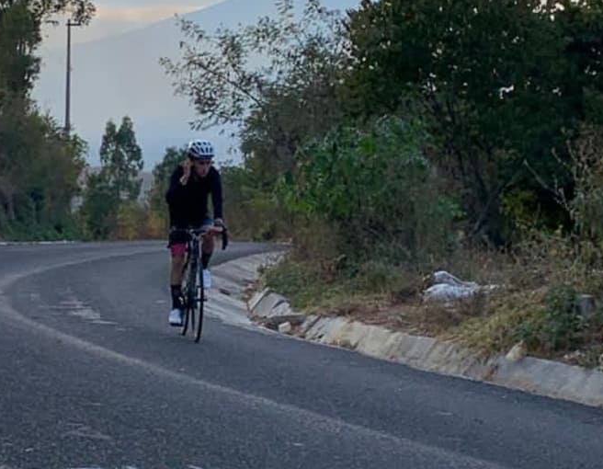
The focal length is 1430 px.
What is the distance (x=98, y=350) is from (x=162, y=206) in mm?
49272

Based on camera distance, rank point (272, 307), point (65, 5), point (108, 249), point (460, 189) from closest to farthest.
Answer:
point (272, 307), point (460, 189), point (108, 249), point (65, 5)

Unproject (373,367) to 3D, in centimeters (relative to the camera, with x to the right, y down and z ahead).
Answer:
(63, 117, 1267)

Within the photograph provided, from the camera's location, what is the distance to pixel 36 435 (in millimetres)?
8334

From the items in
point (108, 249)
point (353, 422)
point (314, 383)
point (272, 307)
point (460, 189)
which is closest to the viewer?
point (353, 422)

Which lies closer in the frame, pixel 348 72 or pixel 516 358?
pixel 516 358

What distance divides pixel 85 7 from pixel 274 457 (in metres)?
59.5

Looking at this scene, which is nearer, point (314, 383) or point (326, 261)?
point (314, 383)

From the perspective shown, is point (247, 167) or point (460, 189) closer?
point (460, 189)

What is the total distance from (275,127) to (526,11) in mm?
6821

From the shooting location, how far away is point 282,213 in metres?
26.1

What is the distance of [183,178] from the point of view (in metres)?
13.5

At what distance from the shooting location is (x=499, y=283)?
15.1 metres

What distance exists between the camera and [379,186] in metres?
19.4

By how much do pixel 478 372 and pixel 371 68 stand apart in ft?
66.6

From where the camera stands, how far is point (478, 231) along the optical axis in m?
29.6

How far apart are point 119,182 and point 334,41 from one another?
38.2 m

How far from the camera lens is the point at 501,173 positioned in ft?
107

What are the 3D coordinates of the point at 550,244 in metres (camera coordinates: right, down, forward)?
(2.37, 0.09, 13.74)

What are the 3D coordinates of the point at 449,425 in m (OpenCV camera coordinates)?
(0.98, 1.26, 9.55)

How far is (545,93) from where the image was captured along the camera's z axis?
108 ft

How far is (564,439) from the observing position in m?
9.28

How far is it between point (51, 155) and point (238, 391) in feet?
149
